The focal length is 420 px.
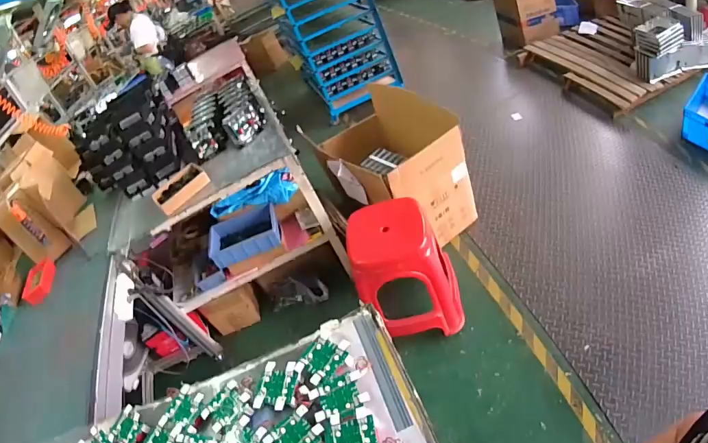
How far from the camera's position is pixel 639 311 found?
1397mm

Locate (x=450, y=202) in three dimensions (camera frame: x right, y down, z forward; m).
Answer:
(0.427, -0.088, 1.831)

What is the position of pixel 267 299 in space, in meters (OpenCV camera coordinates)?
(-0.412, 0.374, 1.967)

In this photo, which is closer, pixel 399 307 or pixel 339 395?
pixel 339 395

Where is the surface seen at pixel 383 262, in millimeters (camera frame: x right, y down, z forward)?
(99, 140, 1425)

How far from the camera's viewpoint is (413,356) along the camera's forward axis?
1634mm

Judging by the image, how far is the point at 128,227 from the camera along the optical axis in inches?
59.11

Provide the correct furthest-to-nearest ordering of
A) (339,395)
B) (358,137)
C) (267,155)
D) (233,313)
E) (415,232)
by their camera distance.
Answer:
1. (358,137)
2. (233,313)
3. (267,155)
4. (415,232)
5. (339,395)

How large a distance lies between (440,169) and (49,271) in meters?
1.743

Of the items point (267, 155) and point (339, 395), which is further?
point (267, 155)

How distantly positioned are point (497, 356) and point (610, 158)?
4.411 ft

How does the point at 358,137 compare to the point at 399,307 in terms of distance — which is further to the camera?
the point at 358,137

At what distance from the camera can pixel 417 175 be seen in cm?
164.7

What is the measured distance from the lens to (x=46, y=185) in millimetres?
1553

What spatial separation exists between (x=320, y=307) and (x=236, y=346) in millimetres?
479

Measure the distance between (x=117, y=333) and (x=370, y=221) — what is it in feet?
3.123

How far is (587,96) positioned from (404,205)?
1.951 m

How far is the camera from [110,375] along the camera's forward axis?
105.9 cm

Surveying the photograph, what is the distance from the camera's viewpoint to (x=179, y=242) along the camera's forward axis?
6.547 feet

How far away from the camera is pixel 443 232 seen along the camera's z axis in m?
1.920

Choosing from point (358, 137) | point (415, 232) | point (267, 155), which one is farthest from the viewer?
point (358, 137)

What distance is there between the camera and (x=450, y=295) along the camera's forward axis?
1.539 m

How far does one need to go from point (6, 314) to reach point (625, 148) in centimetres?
331.2
